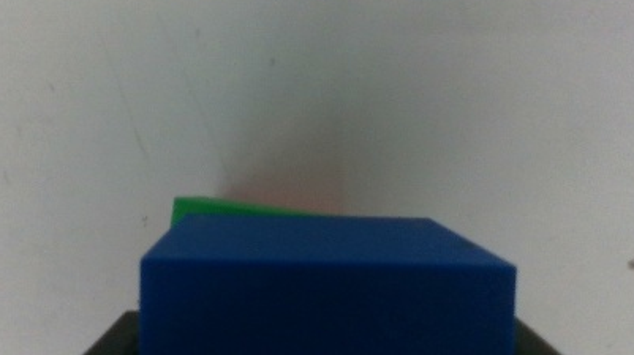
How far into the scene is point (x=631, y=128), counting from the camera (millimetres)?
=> 276 millimeters
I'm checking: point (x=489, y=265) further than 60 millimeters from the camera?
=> yes
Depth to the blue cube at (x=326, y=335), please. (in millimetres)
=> 105 millimeters
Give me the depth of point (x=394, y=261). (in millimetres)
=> 111 millimeters
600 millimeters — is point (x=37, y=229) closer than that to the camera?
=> yes
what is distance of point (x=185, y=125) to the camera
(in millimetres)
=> 259 millimeters
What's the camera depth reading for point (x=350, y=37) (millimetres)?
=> 270 millimeters
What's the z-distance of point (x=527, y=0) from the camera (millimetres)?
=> 278 millimeters
